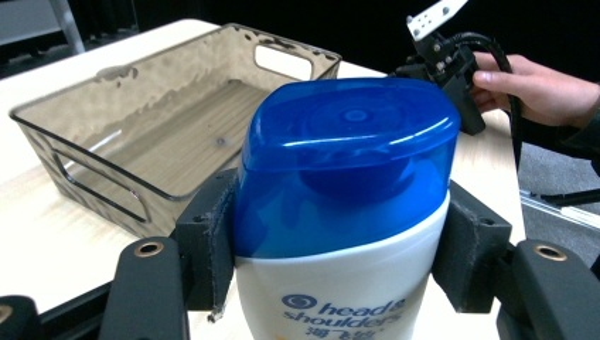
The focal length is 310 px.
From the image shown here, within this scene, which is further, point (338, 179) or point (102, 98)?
point (102, 98)

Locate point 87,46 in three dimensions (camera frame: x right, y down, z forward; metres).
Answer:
(-1.348, -0.785, 1.925)

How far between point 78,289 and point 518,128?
473mm

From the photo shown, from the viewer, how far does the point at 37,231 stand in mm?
229

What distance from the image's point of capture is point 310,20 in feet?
3.262

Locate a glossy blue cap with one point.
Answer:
(347, 152)

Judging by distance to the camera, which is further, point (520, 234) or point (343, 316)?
point (520, 234)

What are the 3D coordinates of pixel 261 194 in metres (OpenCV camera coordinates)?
(-0.009, 0.005, 0.068)

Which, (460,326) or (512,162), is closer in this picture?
(460,326)

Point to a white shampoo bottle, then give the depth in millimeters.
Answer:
(340, 282), 71 millimeters

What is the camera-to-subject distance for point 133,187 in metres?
0.184

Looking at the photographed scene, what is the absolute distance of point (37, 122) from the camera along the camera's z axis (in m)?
0.224

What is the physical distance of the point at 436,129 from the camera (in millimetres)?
64

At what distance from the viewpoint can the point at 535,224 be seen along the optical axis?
1.325m

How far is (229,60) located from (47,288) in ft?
1.011

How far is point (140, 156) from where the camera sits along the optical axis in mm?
298

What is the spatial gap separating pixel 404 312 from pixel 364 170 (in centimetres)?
4.6

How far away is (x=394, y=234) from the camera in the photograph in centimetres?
6.8

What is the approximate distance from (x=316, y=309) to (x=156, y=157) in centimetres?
27.1
